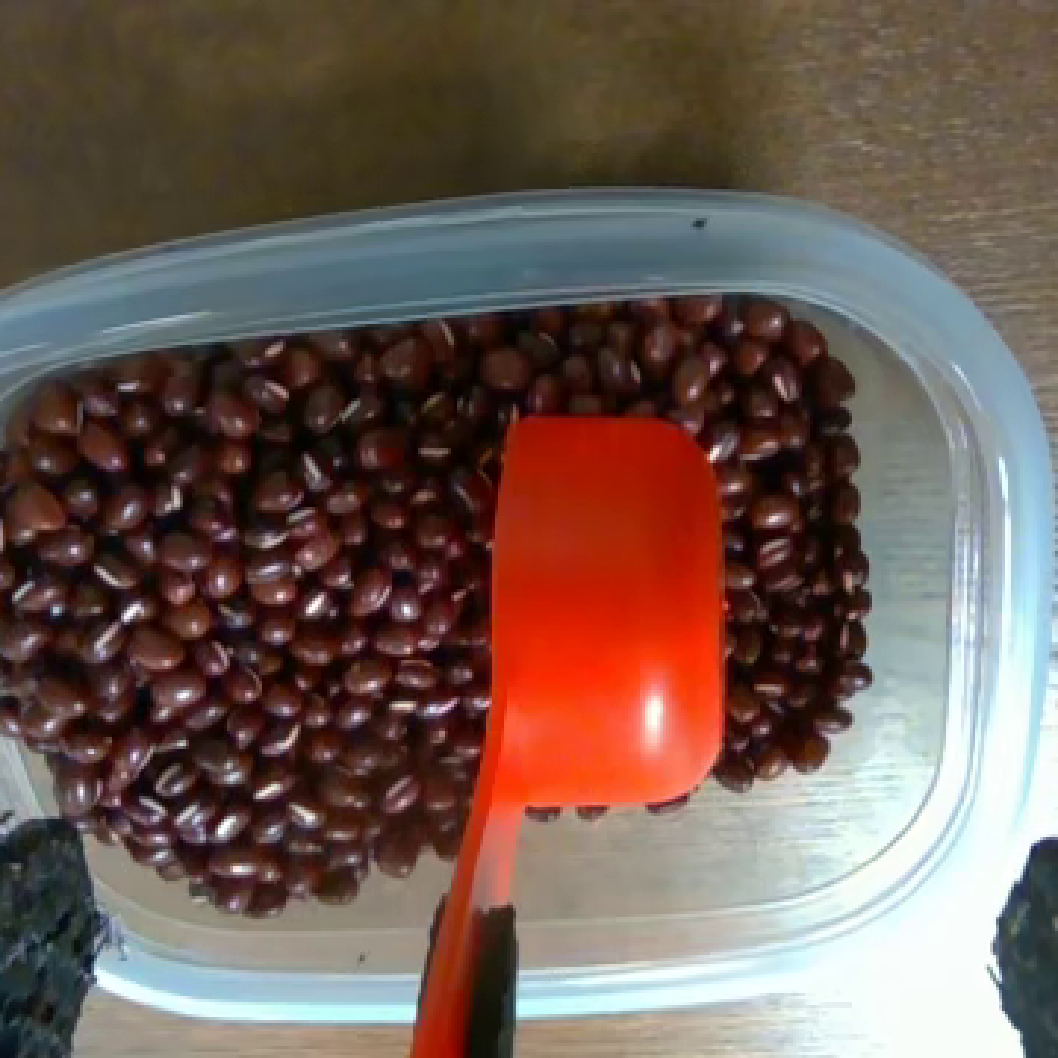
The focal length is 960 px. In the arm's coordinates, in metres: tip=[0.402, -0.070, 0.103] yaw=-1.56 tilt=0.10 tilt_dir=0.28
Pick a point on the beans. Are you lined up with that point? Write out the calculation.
Beans: pixel (216, 649)
Spot straight below the gripper: (567, 713)
Error right in the image ≈ -0.054 m
Error up in the image ≈ -0.001 m
Image right, in the arm's axes = (cos(yaw), sin(yaw)) = (cos(-1.56), sin(-1.56)) = (0.011, -1.000)
Image up, in the arm's axes = (-sin(yaw), cos(yaw)) = (1.000, 0.011)
Move = error right × image right + error up × image up = -0.054 × (0.011, -1.000) + (-0.001) × (1.000, 0.011) = (-0.002, 0.054) m
New position = tip + move = (0.402, -0.070) + (-0.002, 0.054) = (0.400, -0.016) m
Length of the move = √((-0.002)² + 0.054²) = 0.054 m
Lined up (within 0.02 m)? 0.054 ≥ 0.02, so no
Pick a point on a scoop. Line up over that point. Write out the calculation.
Scoop: pixel (599, 617)
Spot straight below the gripper: (567, 713)
Error right in the image ≈ 0.004 m
Error up in the image ≈ 0.012 m
Image right, in the arm's axes = (cos(yaw), sin(yaw)) = (cos(-1.56), sin(-1.56)) = (0.011, -1.000)
Image up, in the arm's axes = (-sin(yaw), cos(yaw)) = (1.000, 0.011)
Move = error right × image right + error up × image up = 0.004 × (0.011, -1.000) + 0.012 × (1.000, 0.011) = (0.012, -0.004) m
New position = tip + move = (0.402, -0.070) + (0.012, -0.004) = (0.414, -0.074) m
Length of the move = √(0.012² + (-0.004)²) = 0.013 m
Lined up before moving (within 0.02 m)? 0.013 < 0.02, so yes
